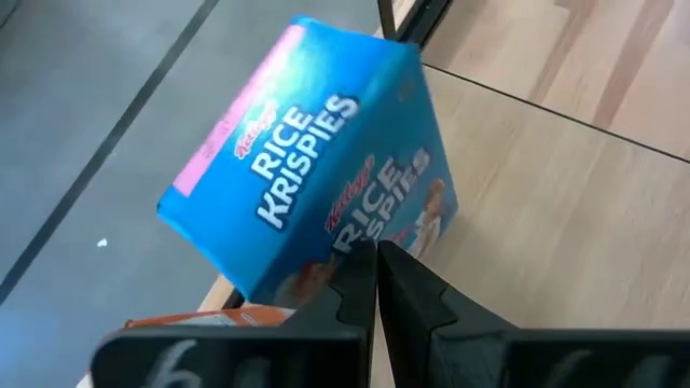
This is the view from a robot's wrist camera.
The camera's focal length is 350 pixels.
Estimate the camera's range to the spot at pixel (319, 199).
Estimated at 8.5cm.
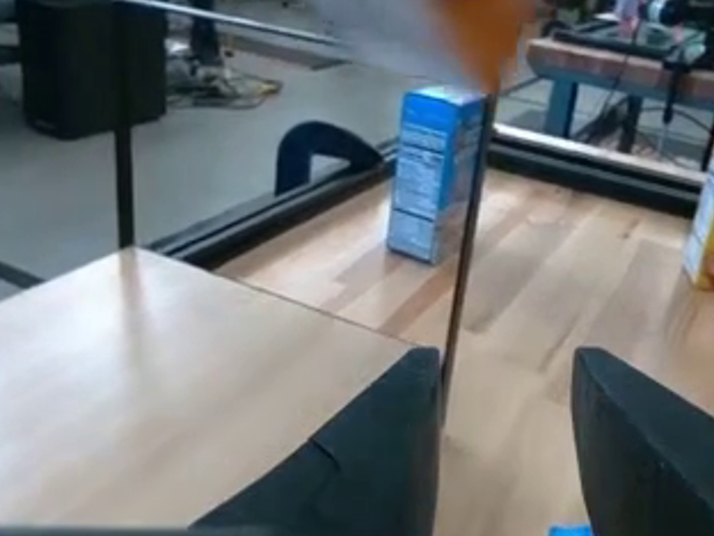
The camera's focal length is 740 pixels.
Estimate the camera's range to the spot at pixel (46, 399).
Estimated at 30.5cm.
